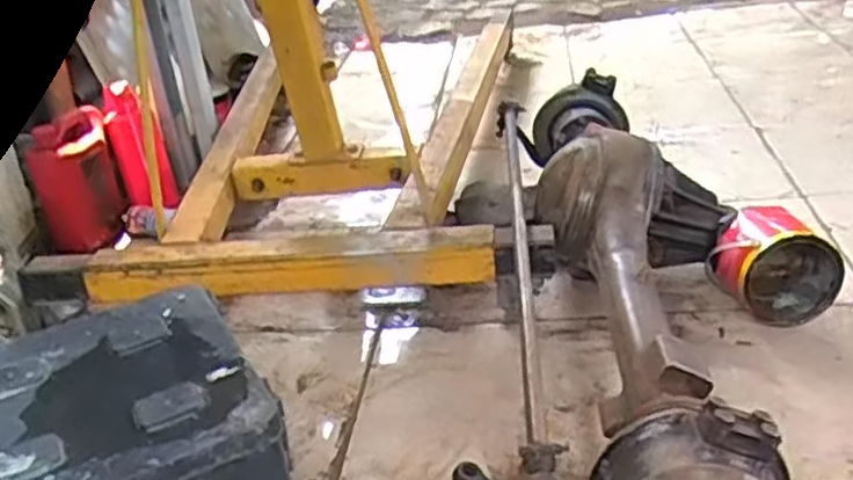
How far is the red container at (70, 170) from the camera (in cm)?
182.4
